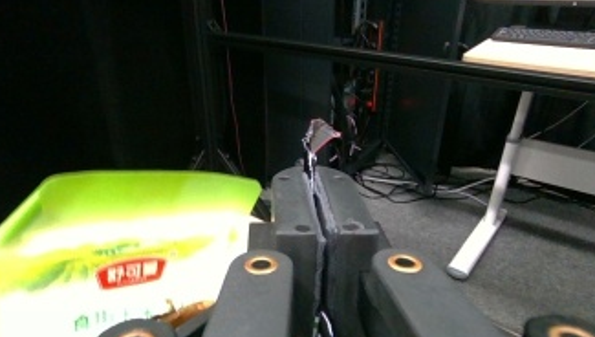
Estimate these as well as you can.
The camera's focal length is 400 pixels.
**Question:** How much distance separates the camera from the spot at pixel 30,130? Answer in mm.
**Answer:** Around 1092 millimetres

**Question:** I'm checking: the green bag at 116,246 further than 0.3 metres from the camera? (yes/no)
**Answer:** No

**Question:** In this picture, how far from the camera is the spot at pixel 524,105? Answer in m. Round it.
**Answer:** Around 1.36 metres

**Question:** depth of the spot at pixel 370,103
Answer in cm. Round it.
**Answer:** Around 200 centimetres

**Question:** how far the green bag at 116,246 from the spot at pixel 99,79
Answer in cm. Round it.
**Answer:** Around 117 centimetres

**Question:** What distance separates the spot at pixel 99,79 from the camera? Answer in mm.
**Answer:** Around 1218 millimetres

